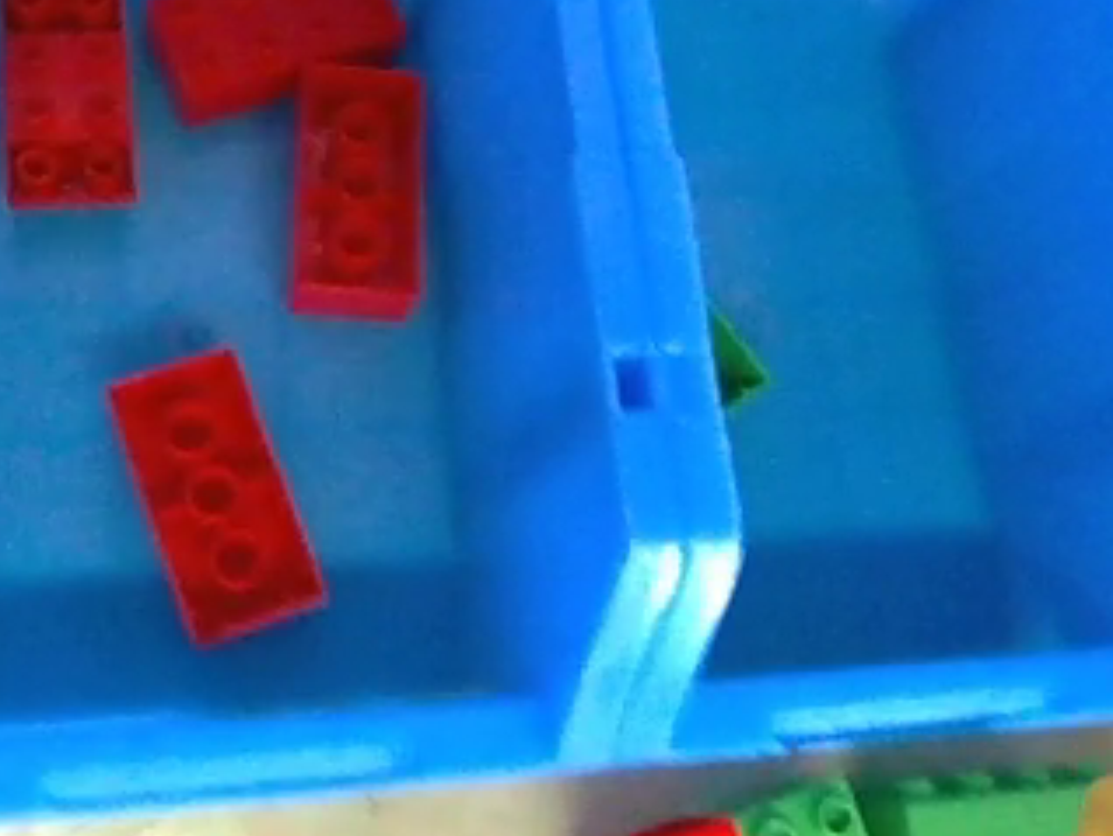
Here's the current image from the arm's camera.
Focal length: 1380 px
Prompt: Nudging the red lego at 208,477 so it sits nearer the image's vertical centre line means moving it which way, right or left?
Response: right

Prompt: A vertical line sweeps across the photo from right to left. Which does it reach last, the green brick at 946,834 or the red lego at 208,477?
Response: the red lego

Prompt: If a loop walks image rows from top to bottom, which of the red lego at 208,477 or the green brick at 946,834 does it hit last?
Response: the green brick

